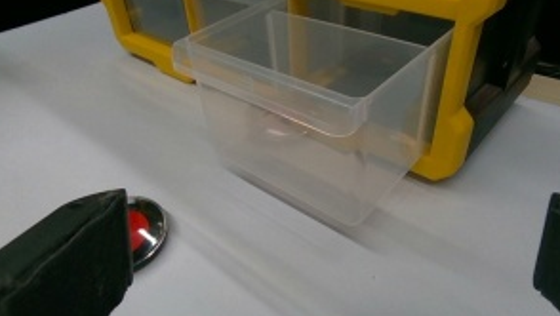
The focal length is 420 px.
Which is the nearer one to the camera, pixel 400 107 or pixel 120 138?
pixel 400 107

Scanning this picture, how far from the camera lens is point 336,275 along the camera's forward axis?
0.722 feet

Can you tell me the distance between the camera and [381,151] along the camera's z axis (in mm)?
202

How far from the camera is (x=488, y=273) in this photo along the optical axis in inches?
8.38

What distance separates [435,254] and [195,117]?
22.7 cm

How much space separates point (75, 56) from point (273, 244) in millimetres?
382

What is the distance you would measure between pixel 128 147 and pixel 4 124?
5.38 inches

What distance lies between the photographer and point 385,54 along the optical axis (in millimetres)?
225

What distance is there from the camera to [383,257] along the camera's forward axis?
22.6 centimetres

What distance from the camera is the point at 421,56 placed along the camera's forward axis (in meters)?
0.20

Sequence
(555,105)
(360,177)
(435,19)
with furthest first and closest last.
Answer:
(555,105), (435,19), (360,177)

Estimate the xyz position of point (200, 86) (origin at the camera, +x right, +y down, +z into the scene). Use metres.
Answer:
(-0.045, -0.041, 0.240)

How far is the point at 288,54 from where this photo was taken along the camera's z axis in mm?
277

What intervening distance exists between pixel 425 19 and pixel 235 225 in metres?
0.16

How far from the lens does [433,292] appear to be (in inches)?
8.13

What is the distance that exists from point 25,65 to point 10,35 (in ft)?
0.41

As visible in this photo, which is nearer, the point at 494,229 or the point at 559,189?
the point at 494,229

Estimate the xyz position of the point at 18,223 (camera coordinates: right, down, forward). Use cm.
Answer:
(-17.1, 4.3, 27.2)

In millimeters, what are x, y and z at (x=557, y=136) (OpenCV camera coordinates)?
(206, -16, 301)

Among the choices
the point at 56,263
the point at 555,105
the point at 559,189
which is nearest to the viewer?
the point at 56,263

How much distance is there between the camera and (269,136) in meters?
0.22

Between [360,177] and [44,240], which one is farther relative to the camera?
[360,177]

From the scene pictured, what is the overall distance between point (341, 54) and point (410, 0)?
47 millimetres
